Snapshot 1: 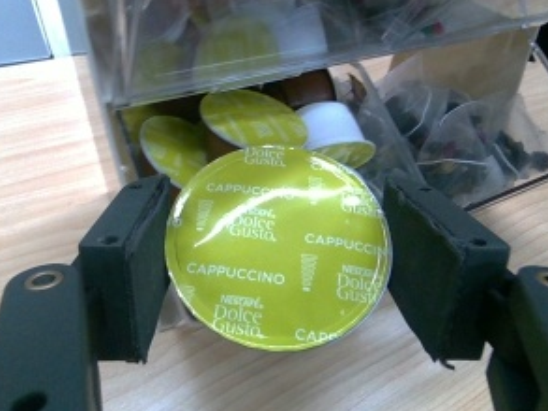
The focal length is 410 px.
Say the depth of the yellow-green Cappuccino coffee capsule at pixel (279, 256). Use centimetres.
about 8.8 centimeters

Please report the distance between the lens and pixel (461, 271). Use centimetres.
about 7.3 centimeters

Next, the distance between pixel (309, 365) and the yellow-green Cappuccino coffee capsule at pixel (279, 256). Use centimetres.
about 15.0 centimeters

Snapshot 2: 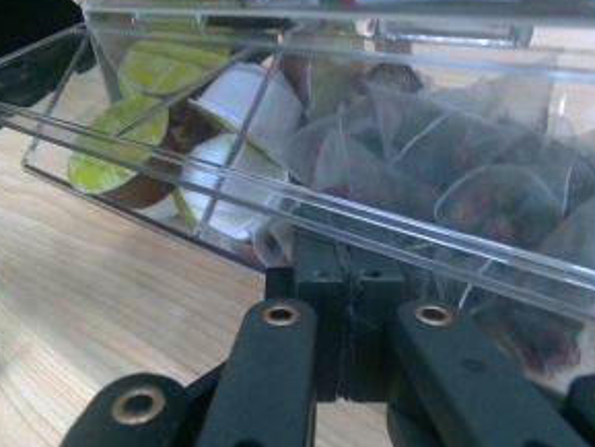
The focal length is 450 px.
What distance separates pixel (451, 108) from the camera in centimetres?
about 17.4 centimeters

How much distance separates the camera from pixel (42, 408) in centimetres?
about 21.5 centimeters

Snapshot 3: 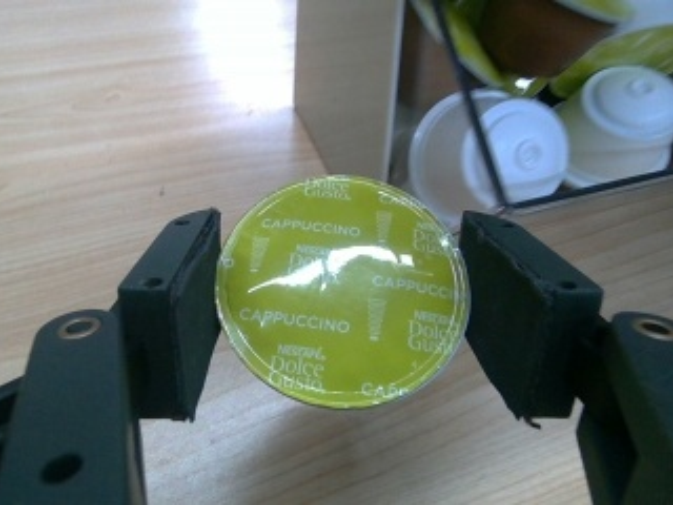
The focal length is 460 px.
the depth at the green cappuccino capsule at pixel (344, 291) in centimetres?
about 8.8 centimeters

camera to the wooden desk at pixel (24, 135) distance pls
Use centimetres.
about 23.7 centimeters

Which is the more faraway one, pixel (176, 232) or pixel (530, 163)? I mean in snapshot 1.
pixel (530, 163)

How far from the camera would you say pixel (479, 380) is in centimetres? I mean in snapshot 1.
about 22.1 centimeters

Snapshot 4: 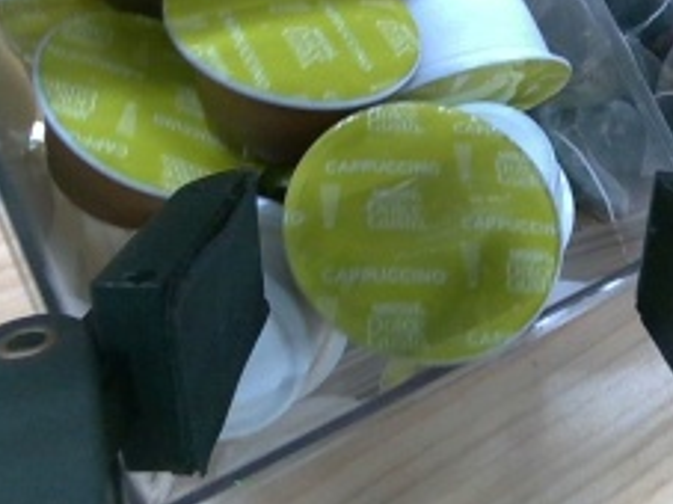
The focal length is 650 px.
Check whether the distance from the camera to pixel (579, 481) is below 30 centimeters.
yes

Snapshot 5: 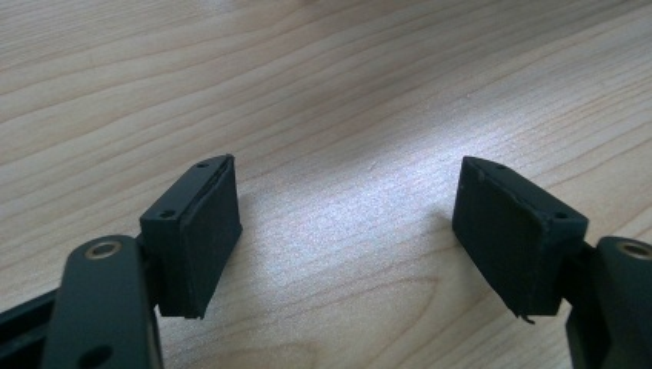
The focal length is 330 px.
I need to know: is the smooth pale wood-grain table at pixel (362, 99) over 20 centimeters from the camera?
no

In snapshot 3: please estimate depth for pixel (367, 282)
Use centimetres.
about 8.9 centimeters

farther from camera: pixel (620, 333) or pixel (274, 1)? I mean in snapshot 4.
pixel (620, 333)

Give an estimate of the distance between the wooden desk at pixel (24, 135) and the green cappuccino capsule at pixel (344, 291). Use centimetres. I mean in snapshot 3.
about 23.8 centimeters

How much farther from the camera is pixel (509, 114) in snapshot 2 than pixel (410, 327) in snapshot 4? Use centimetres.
5.2 centimeters

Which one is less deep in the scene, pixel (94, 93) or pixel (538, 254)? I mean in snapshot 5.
pixel (538, 254)

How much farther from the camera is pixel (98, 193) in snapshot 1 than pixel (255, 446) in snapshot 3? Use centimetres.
13.8 centimeters

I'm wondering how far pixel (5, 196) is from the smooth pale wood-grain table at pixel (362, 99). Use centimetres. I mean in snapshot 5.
about 12.5 centimeters

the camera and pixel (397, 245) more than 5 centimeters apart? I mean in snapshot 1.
yes

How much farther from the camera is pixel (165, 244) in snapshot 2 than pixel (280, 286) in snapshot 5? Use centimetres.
18.3 centimeters

